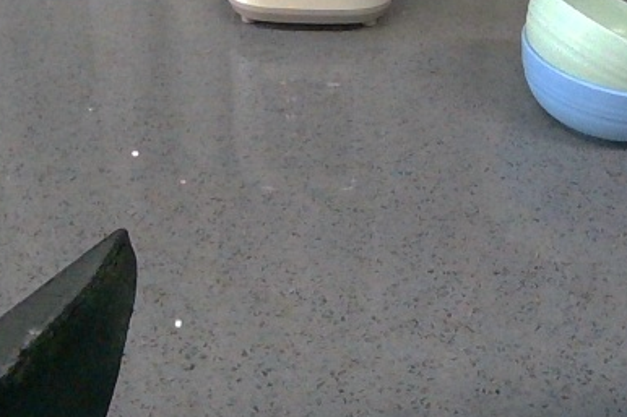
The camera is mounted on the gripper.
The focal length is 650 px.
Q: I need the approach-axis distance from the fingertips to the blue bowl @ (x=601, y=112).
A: 28.1 centimetres
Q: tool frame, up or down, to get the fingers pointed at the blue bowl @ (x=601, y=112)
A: down
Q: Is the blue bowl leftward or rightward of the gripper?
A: right
